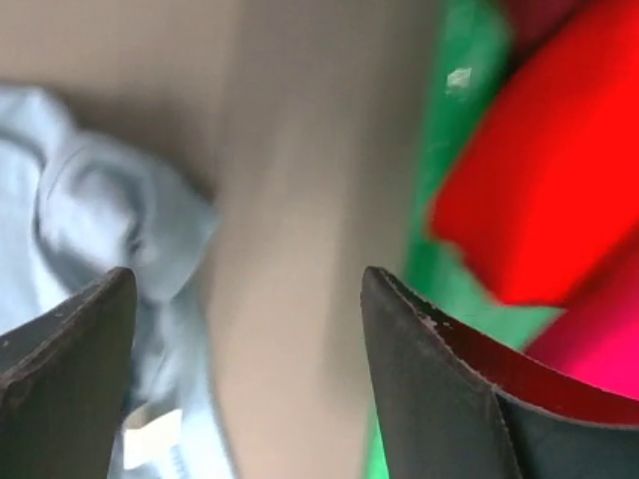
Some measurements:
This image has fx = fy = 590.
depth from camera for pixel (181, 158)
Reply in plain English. It's about 19.3 centimeters away.
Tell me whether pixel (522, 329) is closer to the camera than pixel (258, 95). No
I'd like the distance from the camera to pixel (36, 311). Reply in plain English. Roughly 21.3 centimeters from the viewpoint.
